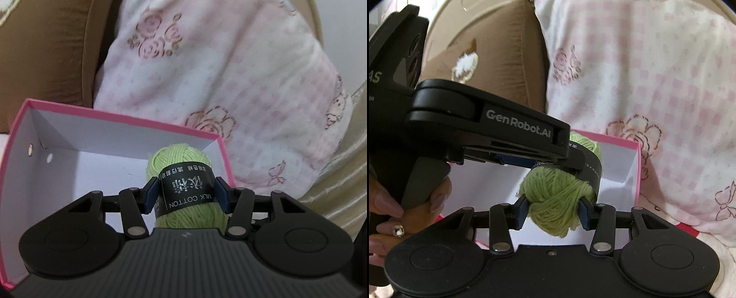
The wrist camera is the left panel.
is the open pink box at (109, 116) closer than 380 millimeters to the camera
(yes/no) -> yes
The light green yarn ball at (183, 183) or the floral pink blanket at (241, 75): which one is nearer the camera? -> the light green yarn ball
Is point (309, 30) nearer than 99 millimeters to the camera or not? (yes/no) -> no
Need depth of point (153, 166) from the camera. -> 158 millimeters
